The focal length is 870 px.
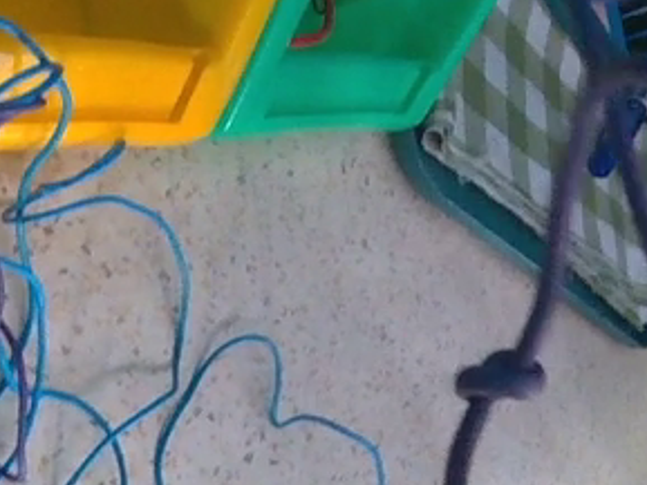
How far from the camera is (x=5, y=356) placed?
0.204 m

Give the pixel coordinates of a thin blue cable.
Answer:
[169,414]

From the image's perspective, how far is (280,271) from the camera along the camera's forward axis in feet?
1.021

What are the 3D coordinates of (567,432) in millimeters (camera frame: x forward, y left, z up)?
(475, -135, -106)

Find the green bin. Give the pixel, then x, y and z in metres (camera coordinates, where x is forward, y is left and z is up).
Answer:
[448,12], at (0.325, -0.046, 0.084)

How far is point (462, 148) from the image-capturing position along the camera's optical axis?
0.417 meters

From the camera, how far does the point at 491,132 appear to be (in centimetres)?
45.1

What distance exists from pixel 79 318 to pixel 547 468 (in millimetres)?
294

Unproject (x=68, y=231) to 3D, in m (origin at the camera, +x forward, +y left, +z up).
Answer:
(0.243, 0.071, 0.003)

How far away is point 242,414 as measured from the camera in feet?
0.926

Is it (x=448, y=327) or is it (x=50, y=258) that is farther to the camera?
(x=448, y=327)

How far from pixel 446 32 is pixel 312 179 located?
0.074 metres

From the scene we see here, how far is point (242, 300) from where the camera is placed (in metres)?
0.293

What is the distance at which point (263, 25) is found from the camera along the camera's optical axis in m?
0.234

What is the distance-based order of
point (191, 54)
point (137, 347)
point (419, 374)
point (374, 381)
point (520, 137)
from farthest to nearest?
1. point (520, 137)
2. point (419, 374)
3. point (374, 381)
4. point (137, 347)
5. point (191, 54)

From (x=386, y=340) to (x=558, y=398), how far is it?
0.545ft

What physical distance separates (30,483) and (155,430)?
0.044m

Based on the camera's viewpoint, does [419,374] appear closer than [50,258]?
No

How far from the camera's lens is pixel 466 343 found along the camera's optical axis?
0.406 m
